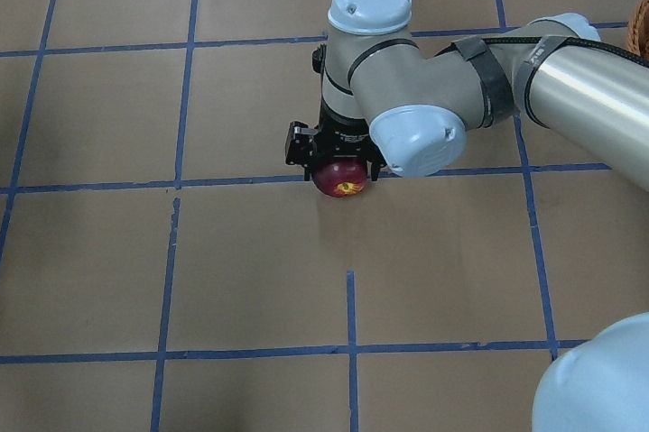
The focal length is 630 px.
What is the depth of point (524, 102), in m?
0.549
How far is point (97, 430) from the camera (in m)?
0.763
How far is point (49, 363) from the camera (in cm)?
80.0
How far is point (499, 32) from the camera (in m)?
0.970
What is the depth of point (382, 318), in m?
0.798
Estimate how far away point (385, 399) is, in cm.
76.1
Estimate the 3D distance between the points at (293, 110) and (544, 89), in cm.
48.5
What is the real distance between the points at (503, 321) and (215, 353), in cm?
36.4
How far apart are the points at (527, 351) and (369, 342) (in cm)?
19.3
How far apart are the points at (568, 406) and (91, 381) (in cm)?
69.0
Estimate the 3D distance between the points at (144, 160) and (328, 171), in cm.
28.2
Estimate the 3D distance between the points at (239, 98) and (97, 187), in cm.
24.2
